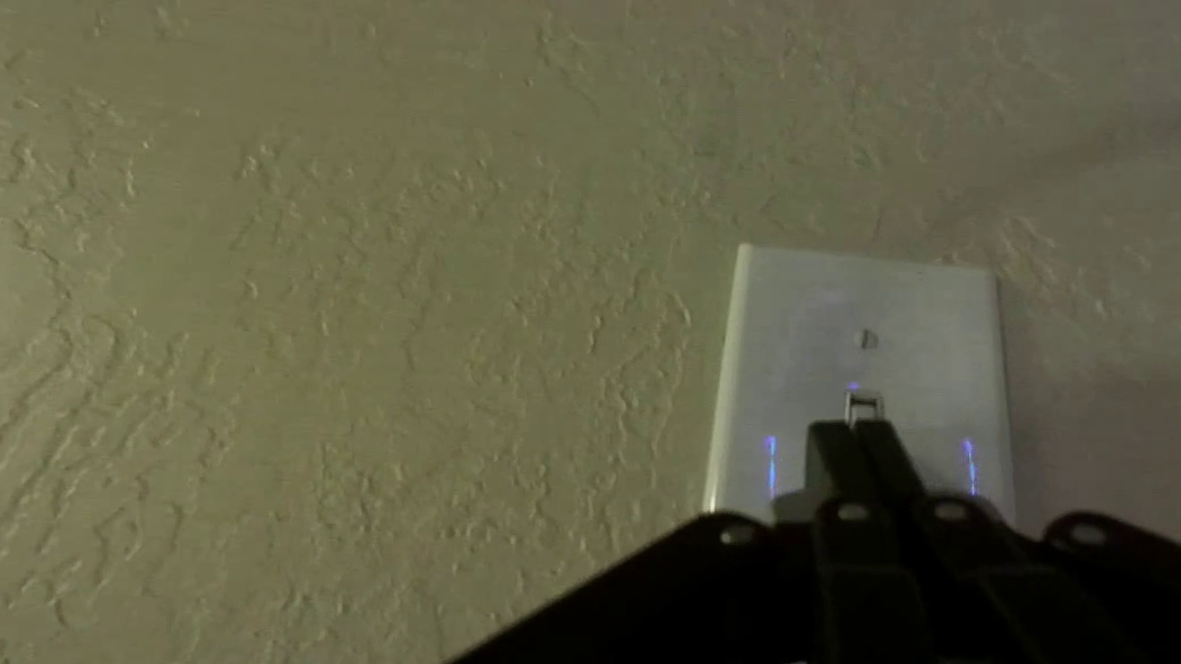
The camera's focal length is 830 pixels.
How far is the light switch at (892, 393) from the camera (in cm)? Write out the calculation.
Physical size ≈ 8.1 cm
Edge pixels: (719, 377), (1007, 405)
Apparent size = sqrt((1007 - 719)^2 + (405 - 377)^2) = 289 px
Distance from the camera = focal length * physical size / apparent size = 830 * 8.1 / 289 = 23.3 cm
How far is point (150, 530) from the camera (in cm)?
21.1
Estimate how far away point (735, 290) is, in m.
0.251
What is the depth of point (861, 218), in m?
0.269
